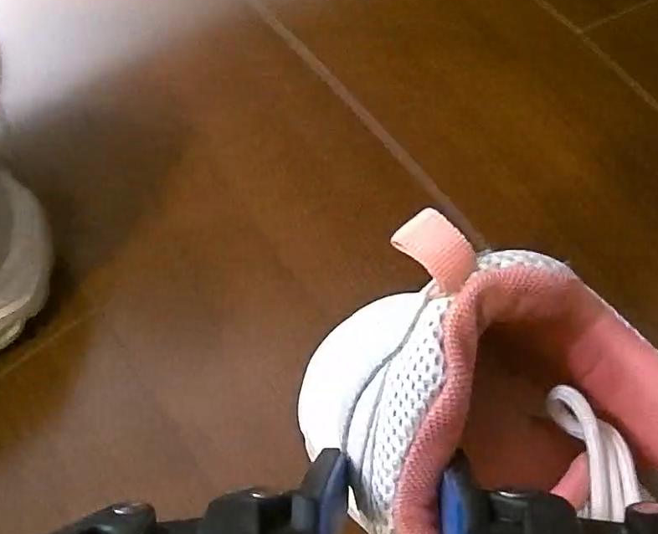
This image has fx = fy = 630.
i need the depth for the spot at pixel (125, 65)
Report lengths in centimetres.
Approx. 28.0 cm

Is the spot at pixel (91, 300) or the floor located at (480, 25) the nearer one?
The spot at pixel (91, 300)

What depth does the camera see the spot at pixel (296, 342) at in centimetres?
Approx. 22.4 cm

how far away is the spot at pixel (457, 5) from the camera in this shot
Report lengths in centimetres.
Approx. 31.1 cm

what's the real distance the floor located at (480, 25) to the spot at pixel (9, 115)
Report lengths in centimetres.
Approx. 23.7 cm

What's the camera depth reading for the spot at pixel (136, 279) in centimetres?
Approx. 23.2 cm

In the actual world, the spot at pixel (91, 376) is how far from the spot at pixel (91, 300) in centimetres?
Approx. 3.0 cm

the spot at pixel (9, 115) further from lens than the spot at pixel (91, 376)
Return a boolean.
True

